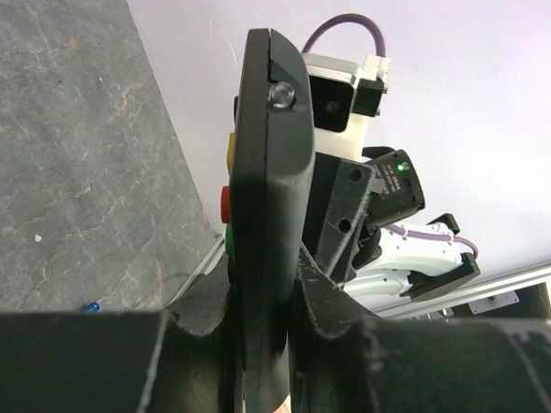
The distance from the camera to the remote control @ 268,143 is 6.1 cm.
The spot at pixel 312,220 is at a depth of 23.3 cm.
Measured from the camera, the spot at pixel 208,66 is 75.2 cm away.
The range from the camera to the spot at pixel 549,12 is 69.2 cm.
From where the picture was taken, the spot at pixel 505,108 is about 73.6 cm away.
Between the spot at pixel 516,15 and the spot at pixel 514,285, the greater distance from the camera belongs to the spot at pixel 514,285.
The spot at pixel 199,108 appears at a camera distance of 77.1 cm.
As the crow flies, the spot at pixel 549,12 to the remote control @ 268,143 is 89.7 cm.
